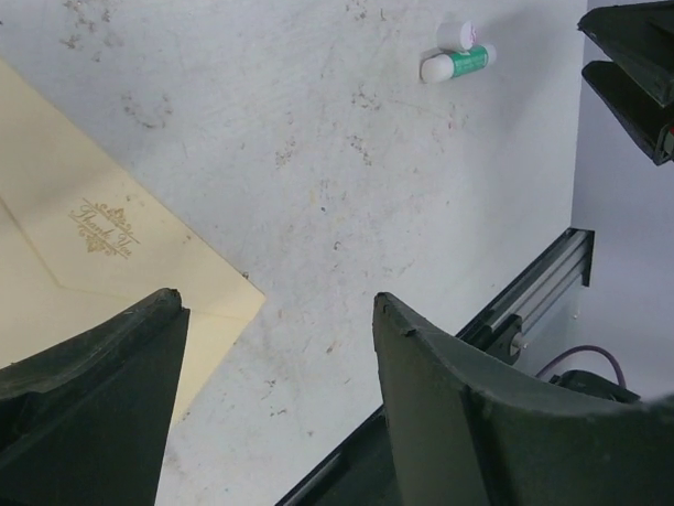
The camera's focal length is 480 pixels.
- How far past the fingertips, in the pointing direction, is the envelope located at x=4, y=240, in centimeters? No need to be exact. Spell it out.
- Five centimetres.
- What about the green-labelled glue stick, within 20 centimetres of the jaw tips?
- No.
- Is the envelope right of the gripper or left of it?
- Left.
